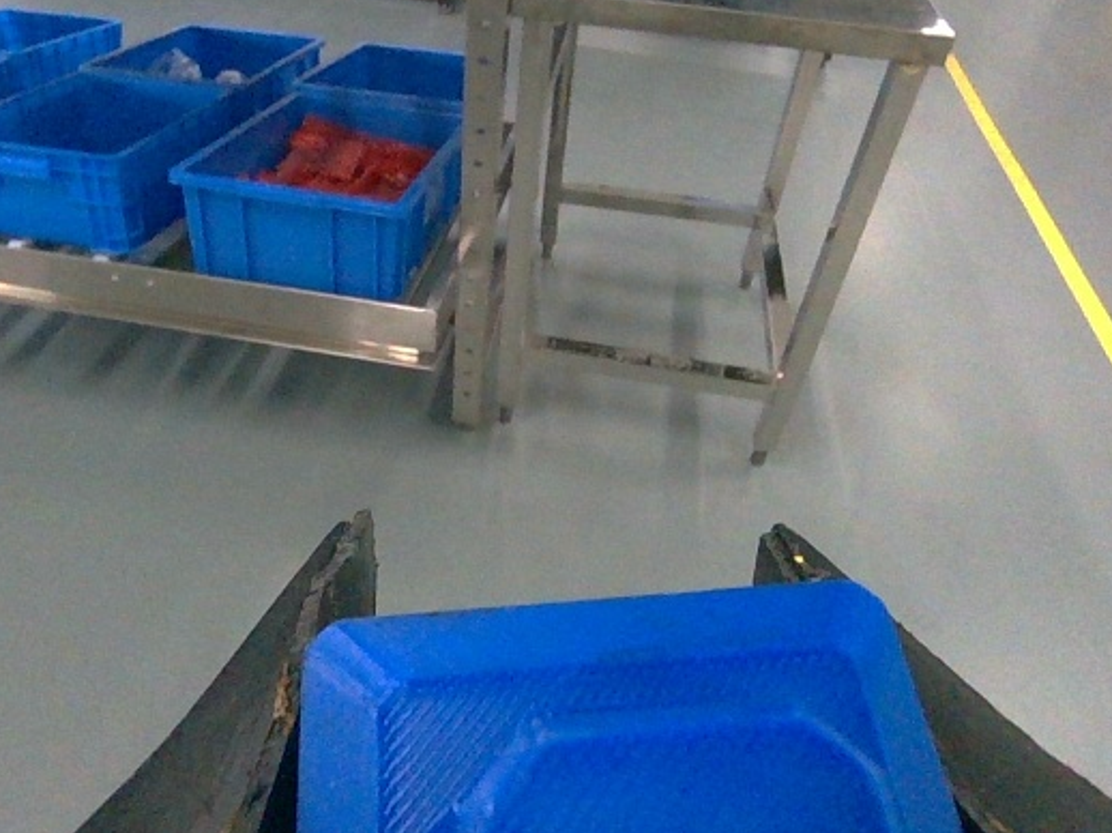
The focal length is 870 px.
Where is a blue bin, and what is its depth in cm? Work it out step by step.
Pixel: (718, 724)
Edges: (303, 722), (924, 722)
Size in pixels = 924 - 303 = 621 px
Actual size ≈ 4.6 cm
Depth = focal length * actual size / size in pixels = 870 * 4.6 / 621 = 6.4 cm
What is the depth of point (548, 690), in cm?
6.2
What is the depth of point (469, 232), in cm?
130.1
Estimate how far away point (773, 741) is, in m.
0.061
